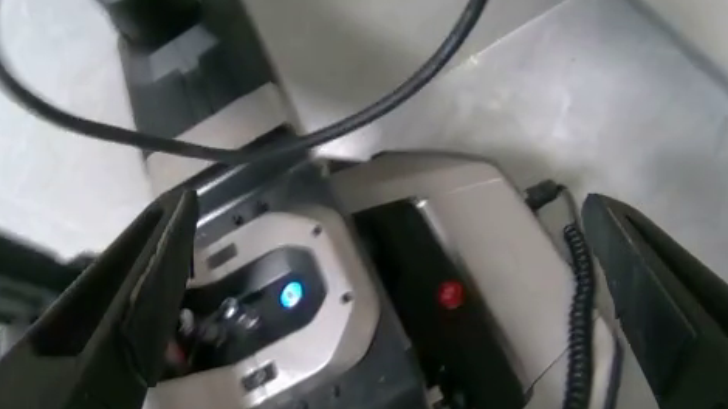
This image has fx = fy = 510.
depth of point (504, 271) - 24.8 inches.
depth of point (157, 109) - 22.4 inches.
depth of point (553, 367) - 22.9 inches.
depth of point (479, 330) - 23.8 inches.
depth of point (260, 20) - 29.0 inches.
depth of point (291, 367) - 15.9 inches.
